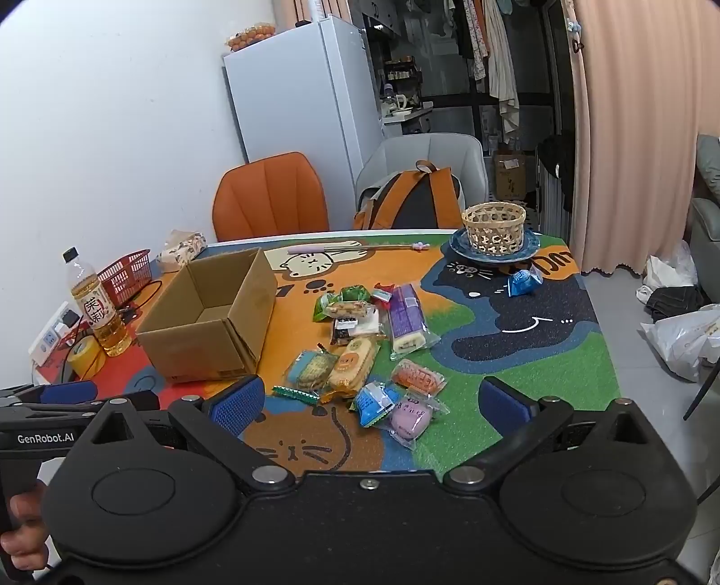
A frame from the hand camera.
* **camera range to the point at (x=566, y=275):** 0.494 m.
* **straight-line distance the point at (x=204, y=244) to the point at (x=620, y=134):** 1.870 m.
* **which farther the point at (x=636, y=440) or the point at (x=204, y=244):** The point at (x=204, y=244).
